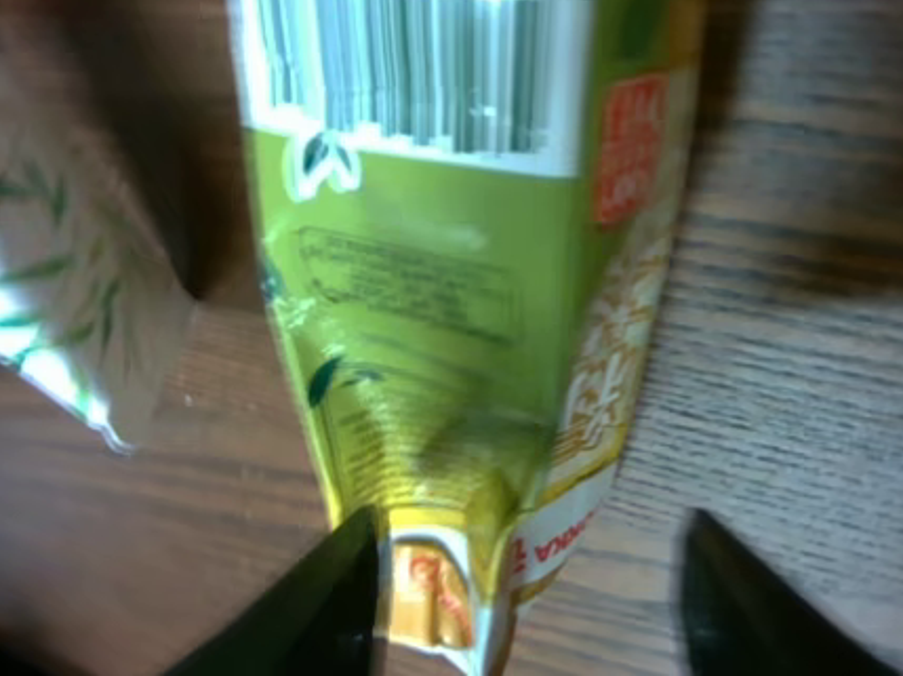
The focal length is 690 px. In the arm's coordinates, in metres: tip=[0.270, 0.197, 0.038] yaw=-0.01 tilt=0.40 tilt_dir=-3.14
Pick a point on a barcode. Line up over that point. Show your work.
Barcode: pixel (415, 45)
Where the gripper would land: (546, 511)
Error right in the image ≈ -0.008 m
Error up in the image ≈ 0.066 m
Image right, in the arm's axes = (cos(yaw), sin(yaw)) = (cos(-0.01), sin(-0.01)) = (1.000, -0.010)
Image up, in the arm's axes = (-sin(yaw), cos(yaw)) = (0.010, 1.000)
Move = error right × image right + error up × image up = -0.008 × (1.000, -0.010) + 0.066 × (0.010, 1.000) = (-0.007, 0.066) m
Goal = tip + move = (0.270, 0.197) + (-0.007, 0.066) = (0.263, 0.263) m
Distance to move = √((-0.007)² + 0.066²) = 0.066 m
Lined up before moving (within 0.02 m)? 0.066 ≥ 0.02, so no
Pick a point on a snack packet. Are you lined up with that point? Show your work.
Snack packet: pixel (3, 236)
Where the gripper would land: (546, 511)
Error right in the image ≈ -0.088 m
Error up in the image ≈ 0.034 m
Image right, in the arm's axes = (cos(yaw), sin(yaw)) = (cos(-0.01), sin(-0.01)) = (1.000, -0.010)
Image up, in the arm's axes = (-sin(yaw), cos(yaw)) = (0.010, 1.000)
Move = error right × image right + error up × image up = -0.088 × (1.000, -0.010) + 0.034 × (0.010, 1.000) = (-0.088, 0.035) m
Goal = tip + move = (0.270, 0.197) + (-0.088, 0.035) = (0.182, 0.232) m
Distance to move = √((-0.088)² + 0.035²) = 0.095 m
Lined up (within 0.02 m)? 0.095 ≥ 0.02, so no
